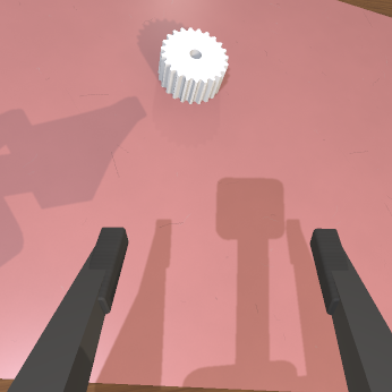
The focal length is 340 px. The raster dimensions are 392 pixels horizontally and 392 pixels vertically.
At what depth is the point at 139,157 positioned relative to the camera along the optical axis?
0.710ft

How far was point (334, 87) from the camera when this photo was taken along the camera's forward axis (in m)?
0.269

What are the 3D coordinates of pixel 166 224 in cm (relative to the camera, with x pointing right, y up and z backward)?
(-1.7, -1.7, -20.5)

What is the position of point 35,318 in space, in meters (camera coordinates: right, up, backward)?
(-0.078, -0.060, -0.177)

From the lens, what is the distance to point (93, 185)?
0.205 metres

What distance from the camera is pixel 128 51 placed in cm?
24.3

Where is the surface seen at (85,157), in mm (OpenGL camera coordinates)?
(-65, 23, -210)

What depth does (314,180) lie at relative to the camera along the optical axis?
0.234 meters

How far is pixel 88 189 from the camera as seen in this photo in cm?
20.4

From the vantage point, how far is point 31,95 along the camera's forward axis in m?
0.218

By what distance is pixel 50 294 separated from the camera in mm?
182

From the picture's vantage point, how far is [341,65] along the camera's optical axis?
0.279 metres
